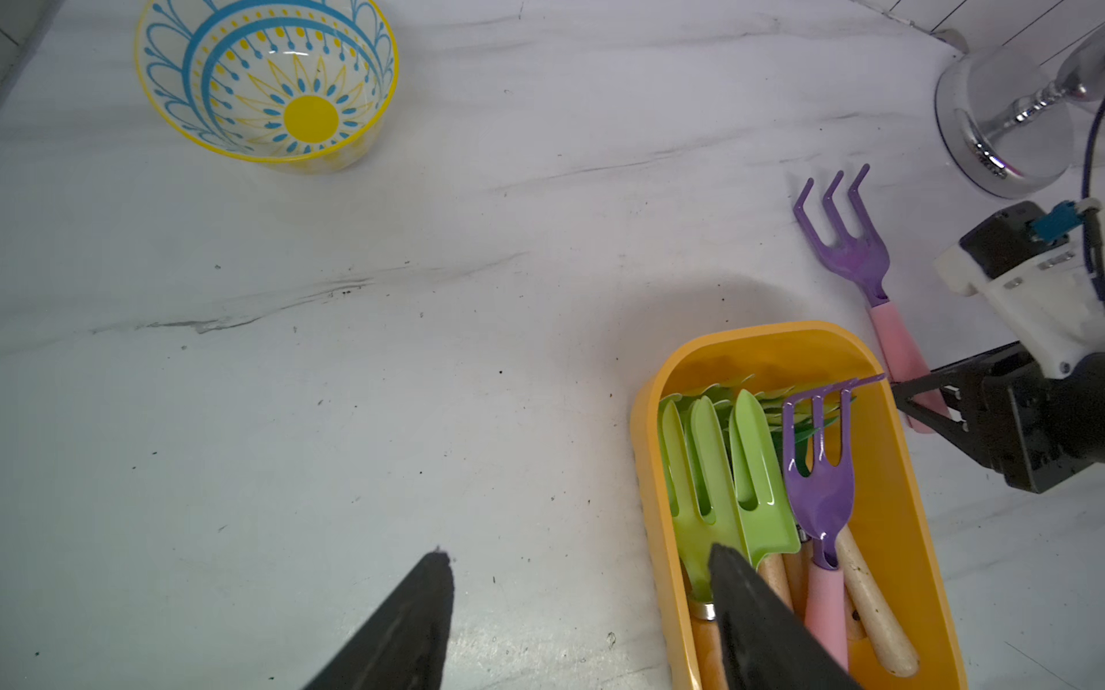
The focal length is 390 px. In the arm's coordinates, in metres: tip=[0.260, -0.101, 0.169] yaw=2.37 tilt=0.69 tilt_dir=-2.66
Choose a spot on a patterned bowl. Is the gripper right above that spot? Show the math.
Patterned bowl: pixel (270, 80)
Going straight down, the gripper lands at: (503, 476)
Offset right in the picture ≈ -0.155 m
Offset up in the picture ≈ 0.238 m
Picture right, in the arm's axes = (cos(yaw), sin(yaw)) = (cos(2.37), sin(2.37)) = (-0.717, 0.697)
Picture up, in the arm's axes = (-sin(yaw), cos(yaw)) = (-0.697, -0.717)
Move = offset right × picture right + offset up × picture up = -0.155 × (-0.717, 0.697) + 0.238 × (-0.697, -0.717) = (-0.055, -0.279) m
Goal = tip + move = (0.260, -0.101) + (-0.055, -0.279) = (0.205, -0.380) m
Distance to move = √((-0.055)² + (-0.279)²) = 0.284 m
Lined up (within 0.02 m)? 0.284 ≥ 0.02, so no
